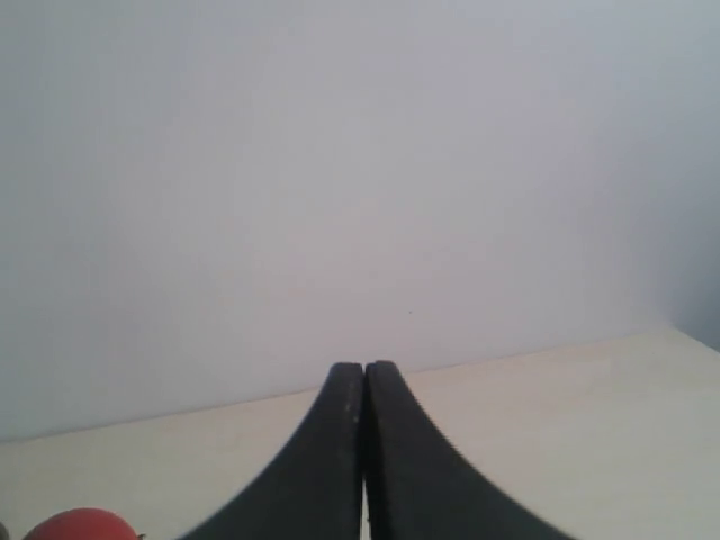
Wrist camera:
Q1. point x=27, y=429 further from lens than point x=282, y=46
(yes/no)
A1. Yes.

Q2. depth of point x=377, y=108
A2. It's 24.0 inches away.

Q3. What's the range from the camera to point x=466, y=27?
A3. The camera is 23.3 inches from point x=466, y=27.

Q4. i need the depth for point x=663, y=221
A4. I'd estimate 26.1 inches.

